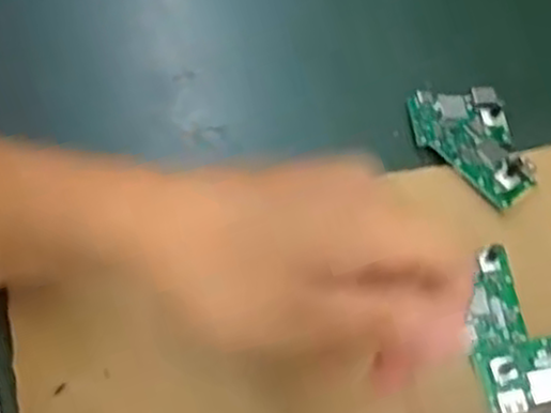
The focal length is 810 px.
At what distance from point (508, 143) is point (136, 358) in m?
0.23

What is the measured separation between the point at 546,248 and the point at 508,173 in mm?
45

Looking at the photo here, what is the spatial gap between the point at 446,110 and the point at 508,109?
4.0cm

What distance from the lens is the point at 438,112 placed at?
0.46m

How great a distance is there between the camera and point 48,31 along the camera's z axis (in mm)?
490

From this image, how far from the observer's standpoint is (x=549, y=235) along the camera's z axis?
43.3cm

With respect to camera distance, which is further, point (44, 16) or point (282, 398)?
point (44, 16)

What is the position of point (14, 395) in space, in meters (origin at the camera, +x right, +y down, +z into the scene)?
(-0.123, 0.089, 0.385)

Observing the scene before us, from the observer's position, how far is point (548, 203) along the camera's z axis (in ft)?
1.44

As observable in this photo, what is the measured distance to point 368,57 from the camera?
1.569 ft

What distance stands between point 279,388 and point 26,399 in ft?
0.39

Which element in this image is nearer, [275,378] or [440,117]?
[275,378]

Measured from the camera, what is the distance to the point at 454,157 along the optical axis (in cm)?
44.0

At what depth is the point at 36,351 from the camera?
0.39 metres

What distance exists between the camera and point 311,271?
286 mm

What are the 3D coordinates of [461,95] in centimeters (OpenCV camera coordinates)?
(10.7, -6.3, 46.4)

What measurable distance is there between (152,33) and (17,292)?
0.18 m

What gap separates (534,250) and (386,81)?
0.13m

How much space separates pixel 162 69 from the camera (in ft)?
1.55

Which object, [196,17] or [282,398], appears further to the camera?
[196,17]

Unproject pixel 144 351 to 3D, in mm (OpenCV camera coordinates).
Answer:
(-62, 69, 389)
